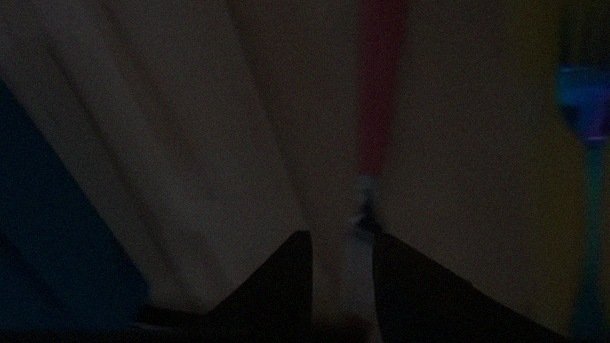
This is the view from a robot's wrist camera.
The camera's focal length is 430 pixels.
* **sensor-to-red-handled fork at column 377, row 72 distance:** 196 millimeters
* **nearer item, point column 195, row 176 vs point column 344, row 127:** point column 344, row 127
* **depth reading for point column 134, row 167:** 317 millimeters
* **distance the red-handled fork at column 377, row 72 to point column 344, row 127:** 40 millimeters
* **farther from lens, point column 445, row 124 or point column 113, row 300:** point column 113, row 300
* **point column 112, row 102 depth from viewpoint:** 288 millimeters
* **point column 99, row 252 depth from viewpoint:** 368 millimeters
